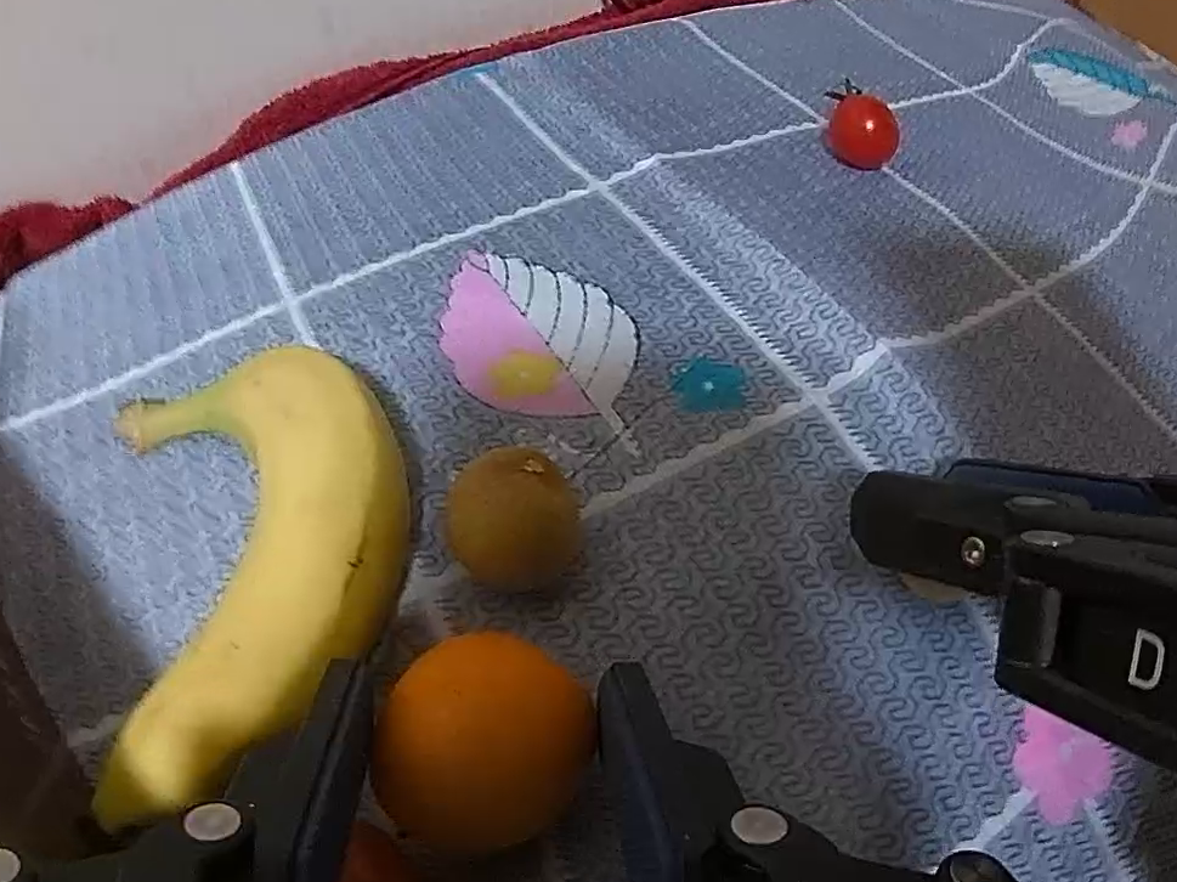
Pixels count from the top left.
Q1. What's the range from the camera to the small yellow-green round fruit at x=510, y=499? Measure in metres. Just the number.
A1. 0.141

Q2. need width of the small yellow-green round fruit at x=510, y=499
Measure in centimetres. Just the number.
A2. 2.6

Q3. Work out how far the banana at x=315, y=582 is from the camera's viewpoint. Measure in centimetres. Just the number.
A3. 13.2

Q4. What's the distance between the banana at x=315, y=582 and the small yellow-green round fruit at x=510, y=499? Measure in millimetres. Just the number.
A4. 40

